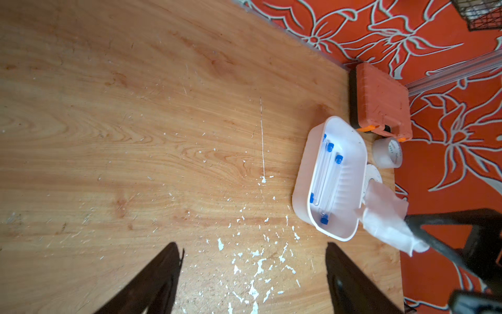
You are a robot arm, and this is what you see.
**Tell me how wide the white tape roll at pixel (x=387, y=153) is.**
9.6 centimetres

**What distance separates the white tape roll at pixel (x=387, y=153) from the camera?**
54.9 centimetres

